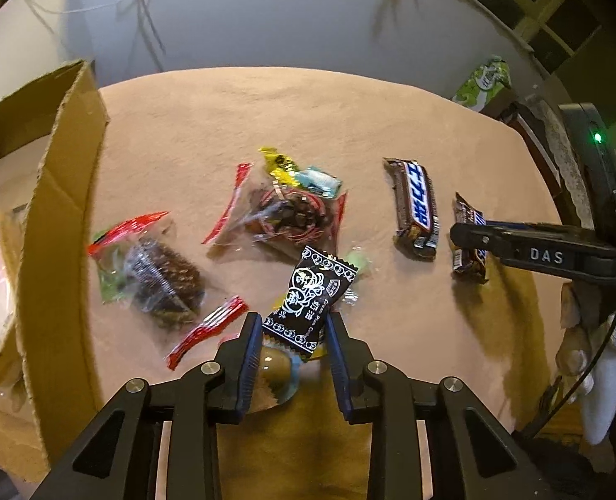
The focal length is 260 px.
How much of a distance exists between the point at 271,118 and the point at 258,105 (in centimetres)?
1.8

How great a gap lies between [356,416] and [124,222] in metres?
0.152

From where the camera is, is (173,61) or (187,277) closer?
(187,277)

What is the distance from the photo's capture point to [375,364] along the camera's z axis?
7.9 cm

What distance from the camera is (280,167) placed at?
0.145 meters

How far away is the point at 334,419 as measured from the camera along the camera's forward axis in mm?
118

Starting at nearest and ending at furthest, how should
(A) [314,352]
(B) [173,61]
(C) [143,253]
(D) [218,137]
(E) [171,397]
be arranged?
(E) [171,397] < (C) [143,253] < (A) [314,352] < (D) [218,137] < (B) [173,61]

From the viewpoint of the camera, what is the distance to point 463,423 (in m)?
0.050

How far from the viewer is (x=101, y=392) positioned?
8.8 centimetres

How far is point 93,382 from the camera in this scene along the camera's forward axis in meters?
0.088

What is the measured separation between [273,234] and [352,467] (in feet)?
0.482

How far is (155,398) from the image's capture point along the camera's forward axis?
61mm

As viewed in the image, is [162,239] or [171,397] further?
[162,239]

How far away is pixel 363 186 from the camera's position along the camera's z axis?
0.173 m

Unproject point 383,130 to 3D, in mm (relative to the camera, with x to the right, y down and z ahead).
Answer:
(68, -105, 200)

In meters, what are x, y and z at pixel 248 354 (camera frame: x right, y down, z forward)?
(-0.021, 0.038, 0.086)

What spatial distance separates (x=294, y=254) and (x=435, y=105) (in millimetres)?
271

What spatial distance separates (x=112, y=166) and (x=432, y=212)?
225 mm

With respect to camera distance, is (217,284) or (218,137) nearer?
(217,284)

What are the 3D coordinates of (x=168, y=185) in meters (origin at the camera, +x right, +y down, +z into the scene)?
(-0.085, -0.040, 0.136)

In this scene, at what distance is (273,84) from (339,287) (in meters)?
0.179

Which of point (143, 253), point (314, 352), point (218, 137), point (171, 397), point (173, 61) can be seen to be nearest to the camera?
point (171, 397)

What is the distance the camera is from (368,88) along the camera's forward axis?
220 millimetres
